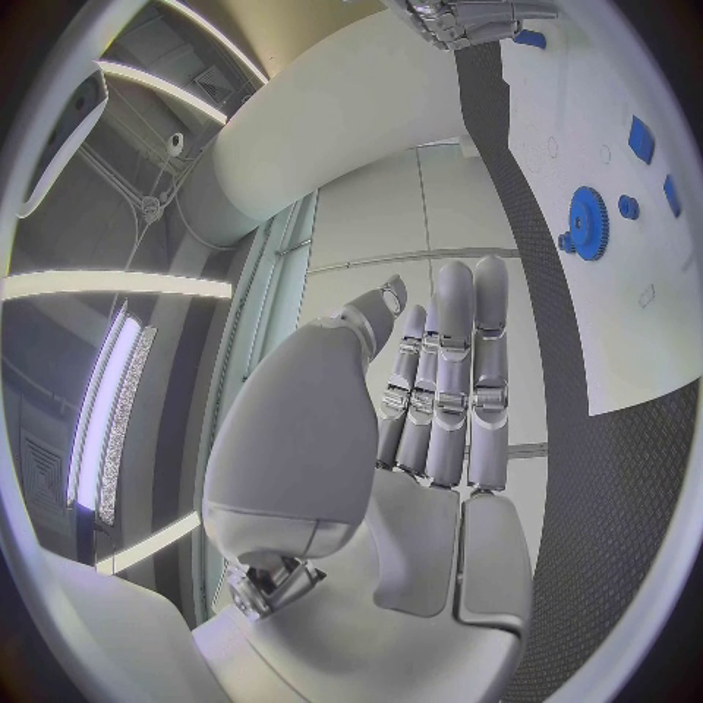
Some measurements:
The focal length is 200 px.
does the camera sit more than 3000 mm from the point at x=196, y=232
Nope.

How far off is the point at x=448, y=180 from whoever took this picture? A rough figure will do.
1100 mm.

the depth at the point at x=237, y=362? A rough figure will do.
1647 mm.

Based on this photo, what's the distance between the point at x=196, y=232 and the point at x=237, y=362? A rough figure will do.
1162 mm.

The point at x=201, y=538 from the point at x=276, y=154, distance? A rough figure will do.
2353 mm.

